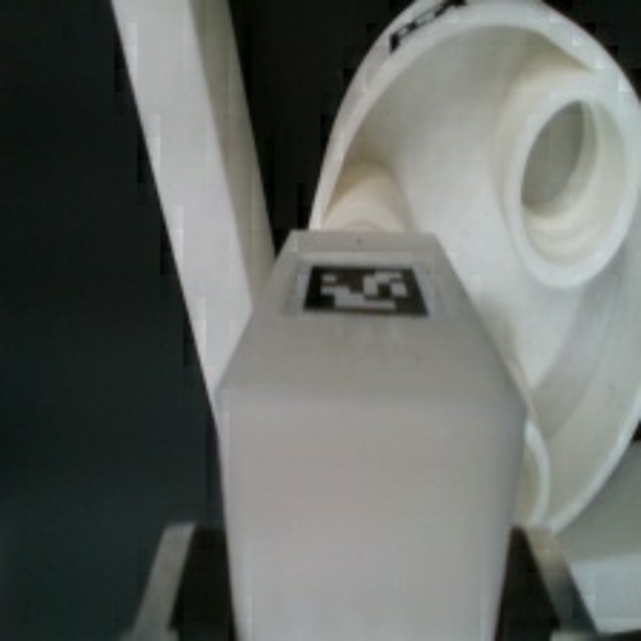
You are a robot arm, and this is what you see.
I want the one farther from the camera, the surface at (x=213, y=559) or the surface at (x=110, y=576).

surface at (x=110, y=576)

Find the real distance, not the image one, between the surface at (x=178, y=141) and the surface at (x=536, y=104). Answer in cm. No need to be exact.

10

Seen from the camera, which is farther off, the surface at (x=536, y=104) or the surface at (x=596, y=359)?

surface at (x=596, y=359)

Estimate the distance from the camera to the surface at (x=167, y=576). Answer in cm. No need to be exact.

8

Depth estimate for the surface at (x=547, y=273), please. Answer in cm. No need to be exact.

14

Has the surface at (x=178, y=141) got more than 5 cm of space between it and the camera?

Yes

